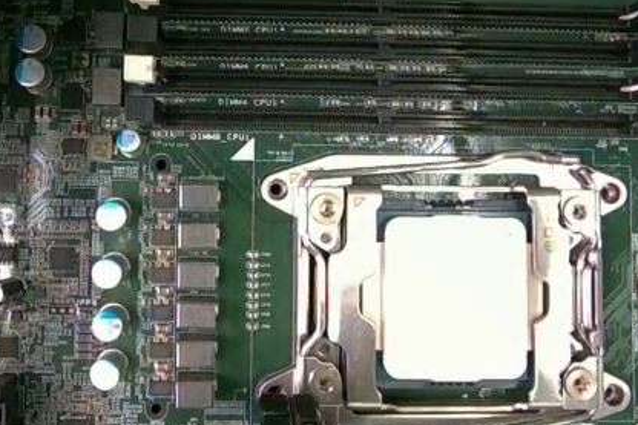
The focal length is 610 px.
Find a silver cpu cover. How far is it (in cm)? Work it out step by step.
Pixel: (448, 286)
Endpoints: (297, 302), (600, 298)
Size in the image = √((600 - 297)² + (302 - 298)²) = 303 px
Actual size ≈ 8.2 cm
Depth = focal length · actual size / size in the image = 610 · 8.2 / 303 = 16.5 cm
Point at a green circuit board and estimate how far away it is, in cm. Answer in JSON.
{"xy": [43, 161], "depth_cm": 16.6}
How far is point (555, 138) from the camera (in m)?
0.17
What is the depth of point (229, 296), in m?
0.17
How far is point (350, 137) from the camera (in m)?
0.17
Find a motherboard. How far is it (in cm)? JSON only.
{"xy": [420, 200], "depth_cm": 16.3}
